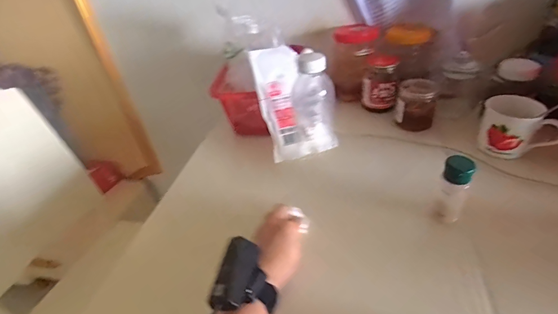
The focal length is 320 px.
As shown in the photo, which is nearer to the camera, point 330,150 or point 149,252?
point 149,252

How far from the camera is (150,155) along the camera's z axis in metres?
1.184

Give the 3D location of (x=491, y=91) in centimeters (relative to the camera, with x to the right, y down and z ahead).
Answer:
(46.9, -14.4, 70.0)

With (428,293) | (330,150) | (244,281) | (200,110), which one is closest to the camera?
(244,281)

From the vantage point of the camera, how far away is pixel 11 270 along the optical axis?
2.480 feet

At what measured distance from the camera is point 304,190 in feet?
1.806

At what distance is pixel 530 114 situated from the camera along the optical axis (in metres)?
0.615

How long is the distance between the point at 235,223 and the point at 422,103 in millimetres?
430

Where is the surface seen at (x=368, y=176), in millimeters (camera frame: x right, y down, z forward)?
(158, 35, 559)

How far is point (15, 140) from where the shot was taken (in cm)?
75.0

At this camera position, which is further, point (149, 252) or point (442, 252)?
point (149, 252)

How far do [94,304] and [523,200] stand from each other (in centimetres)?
67.9

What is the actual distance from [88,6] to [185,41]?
0.276 metres

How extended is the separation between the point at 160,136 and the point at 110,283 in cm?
66.0

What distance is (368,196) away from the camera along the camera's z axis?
1.738 feet

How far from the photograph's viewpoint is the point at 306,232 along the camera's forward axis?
17.96 inches

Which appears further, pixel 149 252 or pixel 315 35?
pixel 315 35

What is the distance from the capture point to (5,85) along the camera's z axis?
3.154ft

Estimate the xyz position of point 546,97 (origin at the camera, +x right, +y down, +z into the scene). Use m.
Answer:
(0.563, -0.126, 0.669)

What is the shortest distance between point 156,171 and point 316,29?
31.36 inches

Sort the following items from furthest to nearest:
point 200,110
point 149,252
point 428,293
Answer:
point 200,110
point 149,252
point 428,293

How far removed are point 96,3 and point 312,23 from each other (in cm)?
60.7

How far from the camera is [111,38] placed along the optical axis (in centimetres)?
92.6
